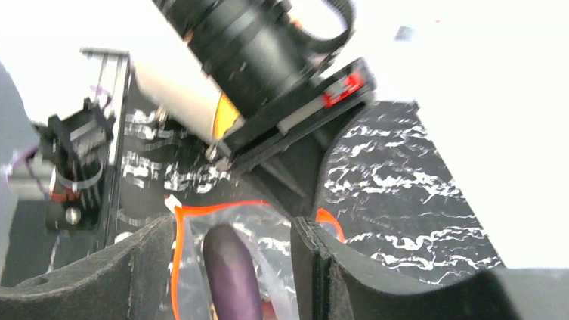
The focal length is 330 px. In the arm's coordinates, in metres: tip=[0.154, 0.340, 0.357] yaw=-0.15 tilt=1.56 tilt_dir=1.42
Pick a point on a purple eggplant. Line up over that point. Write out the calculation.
Purple eggplant: pixel (236, 296)
Spot straight below the gripper: below the picture
Error right in the picture: about 0.041 m
Error up in the picture: about 0.037 m
Picture right, in the arm's axes = (cos(yaw), sin(yaw)) = (cos(-0.15), sin(-0.15)) = (0.989, -0.149)
Picture up, in the arm's axes = (-sin(yaw), cos(yaw)) = (0.149, 0.989)
Move = error right * picture right + error up * picture up = 0.041 * (0.989, -0.149) + 0.037 * (0.149, 0.989) = (0.046, 0.030) m
Target = tip + move = (0.154, 0.340) + (0.046, 0.030) = (0.200, 0.370) m
Distance to move = sqrt(0.046^2 + 0.030^2) = 0.055 m
Lined up before the move (within 0.02 m)? 0.055 >= 0.02, so no
